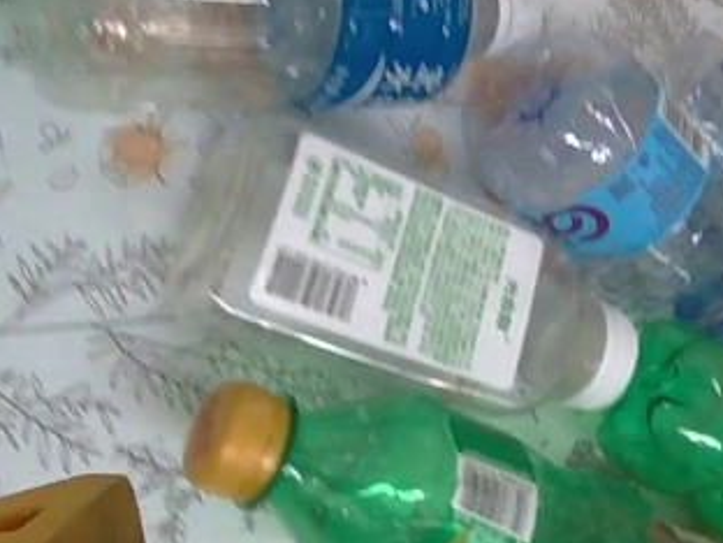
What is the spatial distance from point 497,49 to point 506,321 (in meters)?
0.093

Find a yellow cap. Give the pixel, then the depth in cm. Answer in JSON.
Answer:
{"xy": [239, 442], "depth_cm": 24.8}

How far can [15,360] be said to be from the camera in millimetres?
268

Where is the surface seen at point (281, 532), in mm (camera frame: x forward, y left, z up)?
(300, 24, -81)

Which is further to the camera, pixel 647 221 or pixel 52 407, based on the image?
pixel 647 221

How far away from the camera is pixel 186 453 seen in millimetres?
258

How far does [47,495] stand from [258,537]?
21.4 cm

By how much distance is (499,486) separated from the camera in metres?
0.267

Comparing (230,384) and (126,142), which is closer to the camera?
(230,384)

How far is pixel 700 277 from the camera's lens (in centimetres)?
38.0

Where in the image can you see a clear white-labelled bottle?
(411, 279)

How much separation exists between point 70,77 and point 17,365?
0.267ft

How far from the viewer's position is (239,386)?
258mm

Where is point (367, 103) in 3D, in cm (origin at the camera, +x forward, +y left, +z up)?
(28.3, -0.2, 5.2)

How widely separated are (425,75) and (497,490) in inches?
4.92

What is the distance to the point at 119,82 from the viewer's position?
0.808 feet

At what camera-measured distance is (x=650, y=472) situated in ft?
1.079

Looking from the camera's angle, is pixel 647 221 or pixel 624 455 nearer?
pixel 647 221

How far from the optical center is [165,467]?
0.935 feet
